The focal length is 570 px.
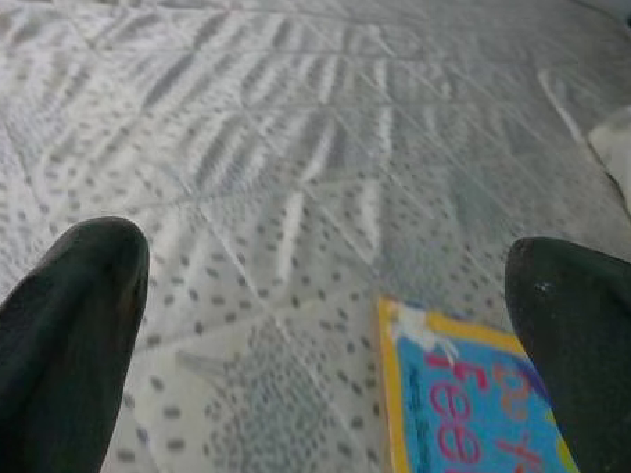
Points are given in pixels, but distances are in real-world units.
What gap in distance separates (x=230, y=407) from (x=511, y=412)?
18.3cm

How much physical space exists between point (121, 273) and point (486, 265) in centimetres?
42.8

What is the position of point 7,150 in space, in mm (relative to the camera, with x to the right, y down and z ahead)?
(-210, -59, 371)

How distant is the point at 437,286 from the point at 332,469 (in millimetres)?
181

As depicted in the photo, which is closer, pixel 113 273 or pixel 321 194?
pixel 113 273

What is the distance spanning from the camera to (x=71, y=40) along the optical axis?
0.490 m

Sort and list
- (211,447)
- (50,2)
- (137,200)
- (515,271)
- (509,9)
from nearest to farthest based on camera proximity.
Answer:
1. (515,271)
2. (211,447)
3. (137,200)
4. (50,2)
5. (509,9)

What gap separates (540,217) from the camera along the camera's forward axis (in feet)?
1.885

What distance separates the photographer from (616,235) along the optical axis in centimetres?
61.1

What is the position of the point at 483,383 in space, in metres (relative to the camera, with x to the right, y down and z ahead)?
(0.110, 0.096, 0.375)

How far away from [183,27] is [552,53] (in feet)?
2.285

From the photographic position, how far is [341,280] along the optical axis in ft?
1.312

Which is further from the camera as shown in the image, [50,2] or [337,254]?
[50,2]

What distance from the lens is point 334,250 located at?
1.377 ft

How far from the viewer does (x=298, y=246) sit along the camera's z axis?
0.407 m

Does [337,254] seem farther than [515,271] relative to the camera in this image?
Yes

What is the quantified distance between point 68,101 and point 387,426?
1.096 ft

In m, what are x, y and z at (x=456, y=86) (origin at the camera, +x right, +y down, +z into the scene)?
(0.184, -0.195, 0.729)

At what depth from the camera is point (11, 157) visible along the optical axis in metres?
0.368

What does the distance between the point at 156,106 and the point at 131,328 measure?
40.6 centimetres

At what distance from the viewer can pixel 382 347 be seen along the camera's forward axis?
1.178 feet

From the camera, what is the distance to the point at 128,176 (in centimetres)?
39.4

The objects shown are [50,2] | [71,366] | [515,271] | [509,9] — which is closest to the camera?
[71,366]
